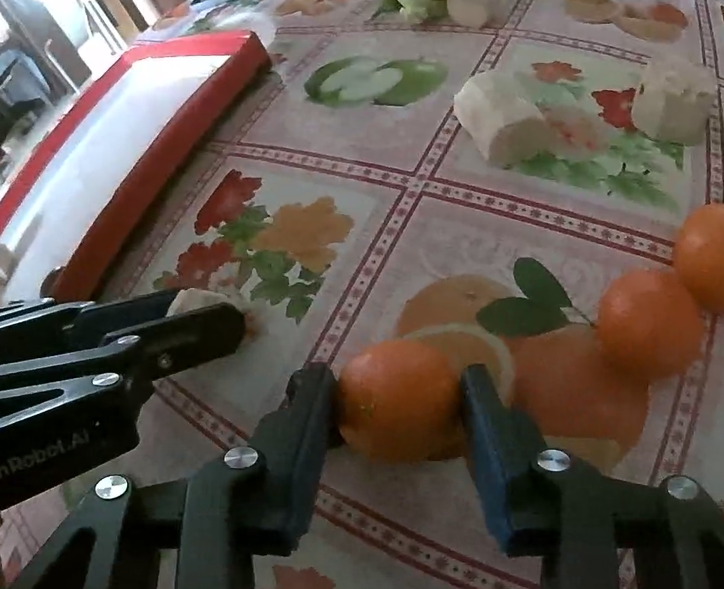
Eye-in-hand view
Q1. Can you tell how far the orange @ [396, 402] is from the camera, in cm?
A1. 10.8 centimetres

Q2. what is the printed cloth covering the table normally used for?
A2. it's used to protect and decorate a table.

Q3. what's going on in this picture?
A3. a black robot gripper is around a small round fruit on a patterned tablecloth, with more fruit, some pale chunks and a shallow container nearby, and another gripper reaching in from the left.

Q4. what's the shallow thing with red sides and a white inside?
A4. it looks like an open box or tray.

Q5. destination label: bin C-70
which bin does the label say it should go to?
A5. bin C-70

